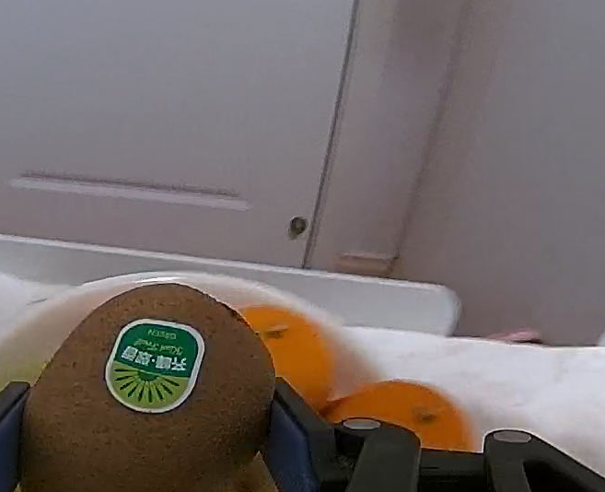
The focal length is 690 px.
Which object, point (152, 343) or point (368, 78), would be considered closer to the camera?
point (152, 343)

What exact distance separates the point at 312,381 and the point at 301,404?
0.153 m

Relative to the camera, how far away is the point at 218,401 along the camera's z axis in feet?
0.411

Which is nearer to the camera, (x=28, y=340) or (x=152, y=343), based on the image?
(x=152, y=343)

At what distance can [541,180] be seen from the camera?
844 mm

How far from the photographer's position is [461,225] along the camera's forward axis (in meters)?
1.111

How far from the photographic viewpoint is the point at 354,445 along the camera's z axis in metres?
0.110

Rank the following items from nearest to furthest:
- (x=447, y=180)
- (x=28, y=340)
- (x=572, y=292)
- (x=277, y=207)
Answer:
(x=28, y=340) → (x=572, y=292) → (x=447, y=180) → (x=277, y=207)

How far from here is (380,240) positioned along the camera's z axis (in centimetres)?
144.3

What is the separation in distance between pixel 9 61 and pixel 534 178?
90.2cm

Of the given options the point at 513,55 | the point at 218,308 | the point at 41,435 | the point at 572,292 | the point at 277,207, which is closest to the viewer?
the point at 41,435

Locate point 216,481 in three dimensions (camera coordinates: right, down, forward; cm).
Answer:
(-1.5, 4.5, 12.6)

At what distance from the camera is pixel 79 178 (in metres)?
1.299

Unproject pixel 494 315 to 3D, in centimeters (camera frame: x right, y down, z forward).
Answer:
(27.7, 9.7, 95.6)

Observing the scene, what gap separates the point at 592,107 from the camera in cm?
71.5

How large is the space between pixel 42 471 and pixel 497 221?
917mm

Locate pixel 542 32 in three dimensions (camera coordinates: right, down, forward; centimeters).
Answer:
(32.7, -27.3, 83.8)

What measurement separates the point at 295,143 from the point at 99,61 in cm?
38.9

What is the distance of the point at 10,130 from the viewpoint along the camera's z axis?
47.89 inches

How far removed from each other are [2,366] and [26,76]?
102.3cm

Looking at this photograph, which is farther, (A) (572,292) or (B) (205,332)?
(A) (572,292)

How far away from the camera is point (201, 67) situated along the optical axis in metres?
1.168

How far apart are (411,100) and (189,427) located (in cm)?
117.2
